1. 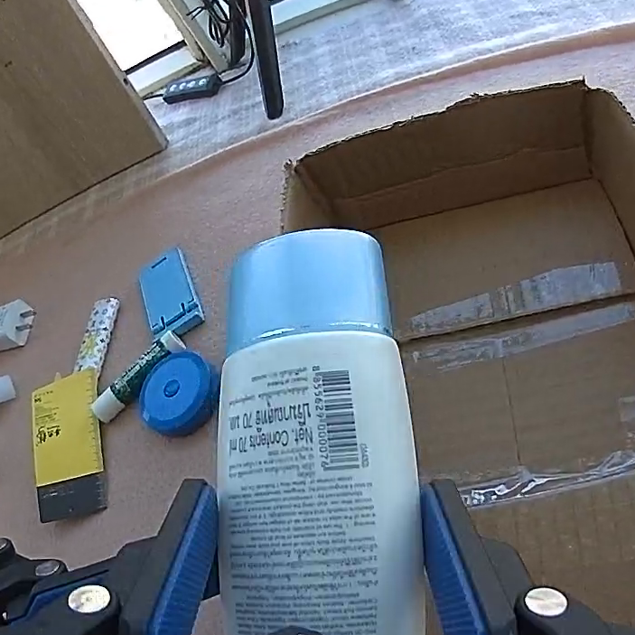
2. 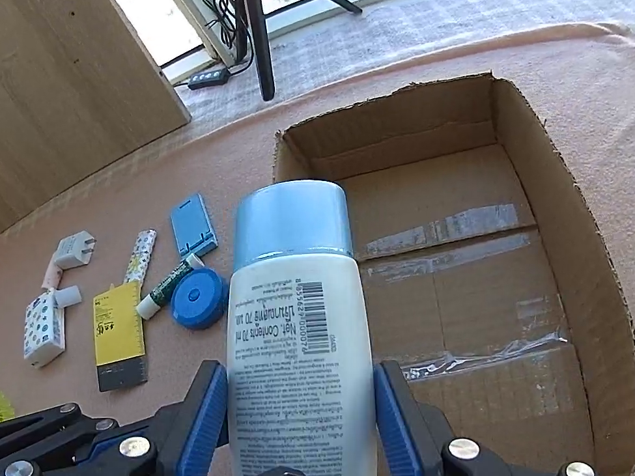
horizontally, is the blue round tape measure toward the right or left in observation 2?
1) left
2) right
1

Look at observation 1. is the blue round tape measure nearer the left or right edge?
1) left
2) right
1

